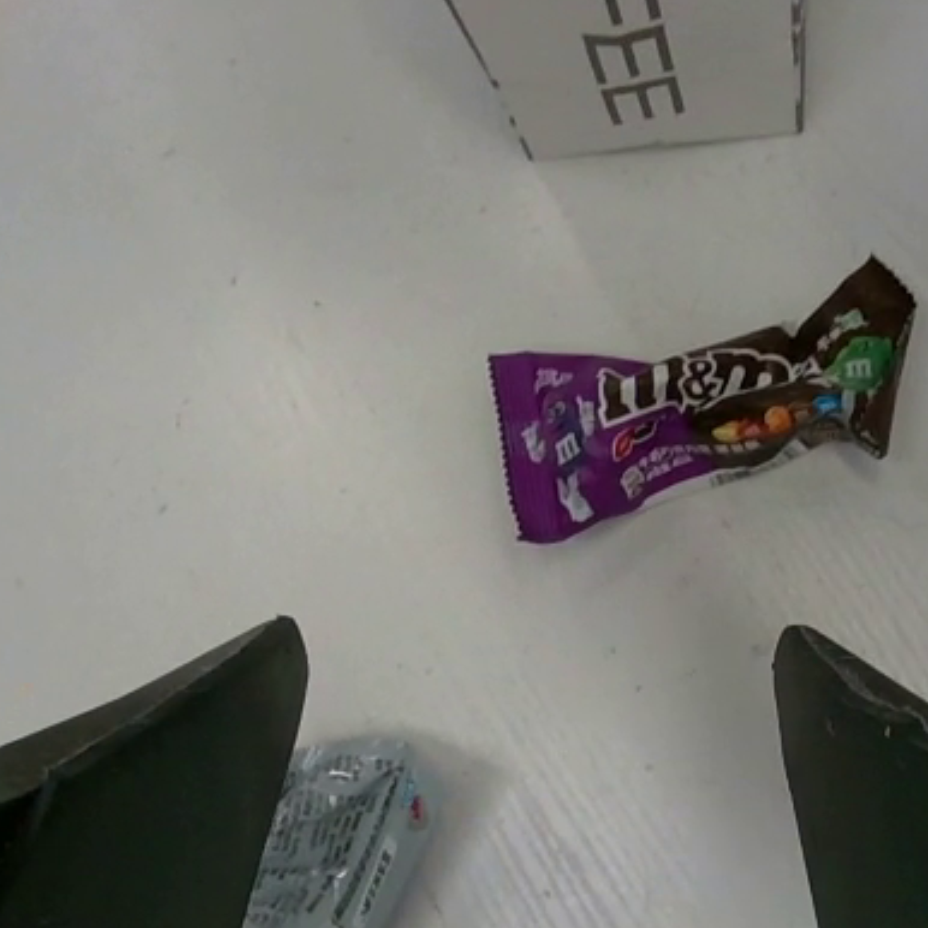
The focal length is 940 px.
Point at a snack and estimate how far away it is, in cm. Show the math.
Location: (607, 433)
Edge pixels: (503, 454), (906, 349)
Size in pixels = sqrt((906 - 503)**2 + (454 - 349)**2) = 416 px
True size ~ 11.9 cm
Depth = focal length * true size / size in pixels = 940 * 11.9 / 416 = 26.9 cm
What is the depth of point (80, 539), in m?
0.35
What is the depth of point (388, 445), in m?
0.33
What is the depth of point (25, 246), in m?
0.38
